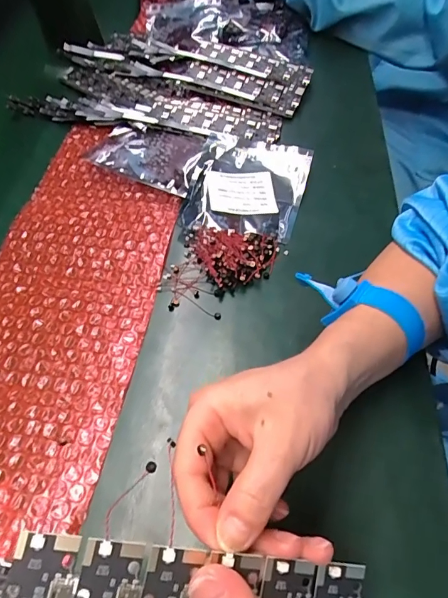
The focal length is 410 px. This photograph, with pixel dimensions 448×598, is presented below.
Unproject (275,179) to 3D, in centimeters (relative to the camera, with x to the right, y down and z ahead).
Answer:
(4.7, -10.7, 36.7)

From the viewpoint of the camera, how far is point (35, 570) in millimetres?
135

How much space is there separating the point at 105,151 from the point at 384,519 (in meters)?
0.38

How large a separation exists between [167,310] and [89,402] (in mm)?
86

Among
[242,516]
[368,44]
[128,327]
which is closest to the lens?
[242,516]

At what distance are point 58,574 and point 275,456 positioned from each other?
0.09 meters

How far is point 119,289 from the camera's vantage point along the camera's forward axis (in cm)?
31.6

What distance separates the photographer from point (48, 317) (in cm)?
30.0

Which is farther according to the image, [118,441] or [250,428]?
[118,441]

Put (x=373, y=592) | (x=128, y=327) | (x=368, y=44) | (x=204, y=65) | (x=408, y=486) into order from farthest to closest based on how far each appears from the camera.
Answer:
(x=368, y=44)
(x=204, y=65)
(x=128, y=327)
(x=408, y=486)
(x=373, y=592)

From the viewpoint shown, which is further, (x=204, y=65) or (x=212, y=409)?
(x=204, y=65)

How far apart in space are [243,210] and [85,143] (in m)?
0.19

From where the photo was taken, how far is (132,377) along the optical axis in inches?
10.91

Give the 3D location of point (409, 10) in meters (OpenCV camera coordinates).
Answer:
(0.222, -0.346, 0.487)

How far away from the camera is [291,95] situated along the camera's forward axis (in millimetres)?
441

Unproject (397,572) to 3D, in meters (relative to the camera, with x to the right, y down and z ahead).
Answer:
(0.094, 0.148, 0.220)

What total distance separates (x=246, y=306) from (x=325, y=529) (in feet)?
0.50

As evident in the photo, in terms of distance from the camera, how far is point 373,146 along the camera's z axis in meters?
0.42

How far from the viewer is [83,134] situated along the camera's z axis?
1.414 feet

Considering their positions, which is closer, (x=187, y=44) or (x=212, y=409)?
(x=212, y=409)

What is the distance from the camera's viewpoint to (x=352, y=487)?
243mm

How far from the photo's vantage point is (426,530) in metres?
0.23

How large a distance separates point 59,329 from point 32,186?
0.17 metres
